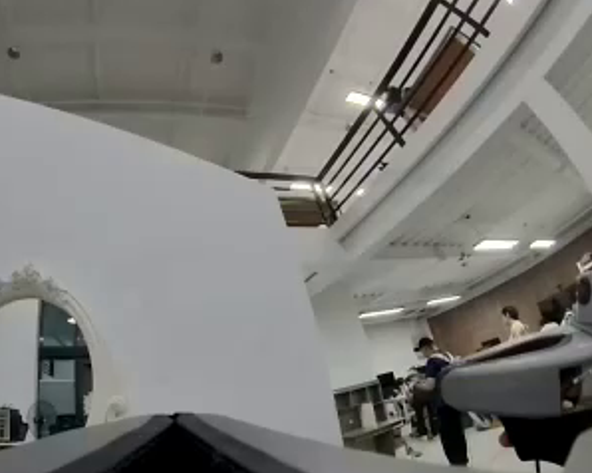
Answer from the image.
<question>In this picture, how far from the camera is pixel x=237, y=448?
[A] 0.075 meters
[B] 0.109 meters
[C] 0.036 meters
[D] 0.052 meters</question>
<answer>A</answer>
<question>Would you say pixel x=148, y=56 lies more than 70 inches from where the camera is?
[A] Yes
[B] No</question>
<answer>A</answer>
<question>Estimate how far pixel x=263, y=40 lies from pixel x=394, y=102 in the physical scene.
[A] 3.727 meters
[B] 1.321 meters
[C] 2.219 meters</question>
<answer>C</answer>
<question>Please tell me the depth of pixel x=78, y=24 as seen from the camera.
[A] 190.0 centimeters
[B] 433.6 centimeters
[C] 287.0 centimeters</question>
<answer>C</answer>
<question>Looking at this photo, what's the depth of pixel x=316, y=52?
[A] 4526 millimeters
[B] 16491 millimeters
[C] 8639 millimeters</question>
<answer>A</answer>
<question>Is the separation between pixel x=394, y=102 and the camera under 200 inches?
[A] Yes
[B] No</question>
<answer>A</answer>
